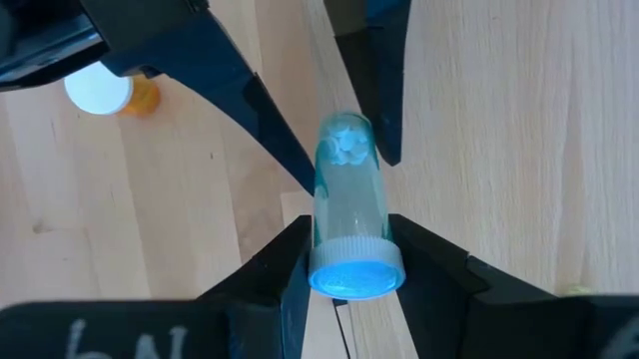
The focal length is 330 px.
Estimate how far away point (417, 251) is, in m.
0.08
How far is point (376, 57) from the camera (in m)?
0.10
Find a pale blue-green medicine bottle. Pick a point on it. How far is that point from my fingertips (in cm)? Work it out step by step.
Where the fingertips would meet: at (348, 234), depth ≈ 10.9 cm
Pale blue-green medicine bottle: at (355, 270), depth ≈ 8.5 cm
Forward = object depth - fingertip depth = 8.5 - 10.9 = -2.4 cm
Right of the fingertips ≈ 0.0 cm
Down from the fingertips ≈ 0.6 cm
Total distance = √(forward² + right² + down²) = √((-2.4)² + 0.0² + 0.6²) = 2.5 cm
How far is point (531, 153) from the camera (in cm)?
18.2
